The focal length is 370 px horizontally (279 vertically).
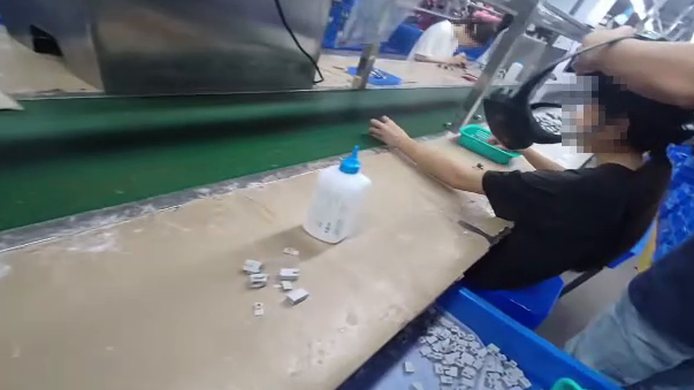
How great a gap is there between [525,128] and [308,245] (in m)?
0.452

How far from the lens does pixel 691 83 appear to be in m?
0.418

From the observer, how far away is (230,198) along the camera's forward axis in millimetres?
631

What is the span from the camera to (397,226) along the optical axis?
26.18 inches

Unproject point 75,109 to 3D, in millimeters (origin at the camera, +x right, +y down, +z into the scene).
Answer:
(-502, -203, 806)

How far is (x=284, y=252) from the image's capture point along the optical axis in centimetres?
54.1

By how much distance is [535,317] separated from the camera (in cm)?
85.3

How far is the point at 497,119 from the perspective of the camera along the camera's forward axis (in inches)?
24.69

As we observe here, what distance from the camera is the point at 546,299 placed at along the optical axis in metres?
0.915

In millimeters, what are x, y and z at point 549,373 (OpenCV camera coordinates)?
(379, 442, 586)

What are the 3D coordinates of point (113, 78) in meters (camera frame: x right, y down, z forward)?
(-0.468, -0.304, 0.882)

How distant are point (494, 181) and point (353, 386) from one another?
592mm

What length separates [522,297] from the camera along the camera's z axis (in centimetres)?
89.6

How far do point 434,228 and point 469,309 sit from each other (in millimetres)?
255

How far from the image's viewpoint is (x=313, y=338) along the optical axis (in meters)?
0.424

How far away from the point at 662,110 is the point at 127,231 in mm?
944
